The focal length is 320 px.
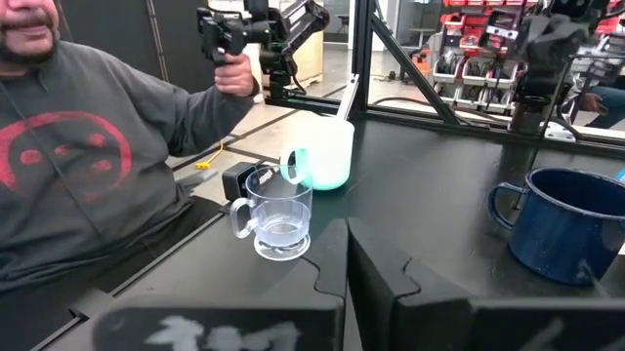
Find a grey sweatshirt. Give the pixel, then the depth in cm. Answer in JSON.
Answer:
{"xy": [88, 167], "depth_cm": 62.3}

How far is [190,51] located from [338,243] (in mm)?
2790

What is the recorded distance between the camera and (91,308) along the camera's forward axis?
0.973ft

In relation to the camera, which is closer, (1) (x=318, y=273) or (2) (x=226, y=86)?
(1) (x=318, y=273)

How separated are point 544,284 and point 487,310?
1.235 feet

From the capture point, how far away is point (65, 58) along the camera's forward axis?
1.921 ft

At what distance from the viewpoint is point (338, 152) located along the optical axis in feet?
1.478

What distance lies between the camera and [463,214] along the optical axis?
1.403 feet

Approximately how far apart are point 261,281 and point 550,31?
1.579 ft

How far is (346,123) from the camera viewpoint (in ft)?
1.546

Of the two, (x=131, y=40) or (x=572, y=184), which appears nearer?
(x=572, y=184)

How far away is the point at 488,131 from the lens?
65.3 cm

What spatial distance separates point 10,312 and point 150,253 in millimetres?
231

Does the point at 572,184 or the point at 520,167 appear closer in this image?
the point at 572,184

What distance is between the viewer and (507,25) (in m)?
0.470

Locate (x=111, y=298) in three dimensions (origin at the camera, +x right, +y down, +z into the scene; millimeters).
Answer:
(-198, 120, 306)

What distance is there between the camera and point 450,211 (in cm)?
43.4

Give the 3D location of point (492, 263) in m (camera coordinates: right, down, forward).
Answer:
(0.198, 0.097, 0.348)
